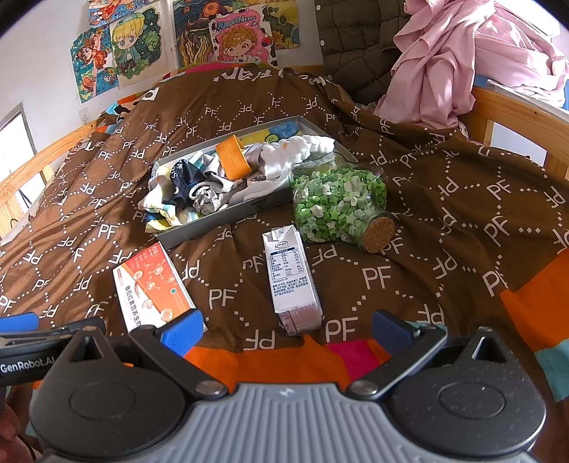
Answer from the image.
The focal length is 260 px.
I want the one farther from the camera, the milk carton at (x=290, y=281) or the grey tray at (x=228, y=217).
the grey tray
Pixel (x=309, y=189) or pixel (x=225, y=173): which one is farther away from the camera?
pixel (x=225, y=173)
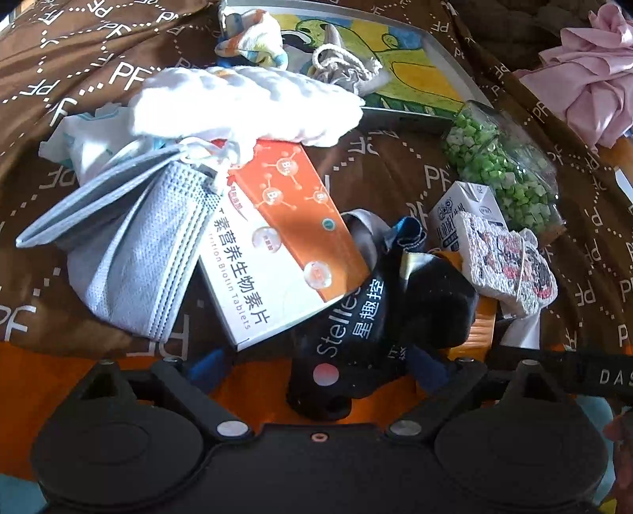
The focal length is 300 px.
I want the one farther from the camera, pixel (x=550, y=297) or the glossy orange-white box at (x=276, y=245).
pixel (x=550, y=297)
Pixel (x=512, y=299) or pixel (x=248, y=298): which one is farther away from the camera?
pixel (x=512, y=299)
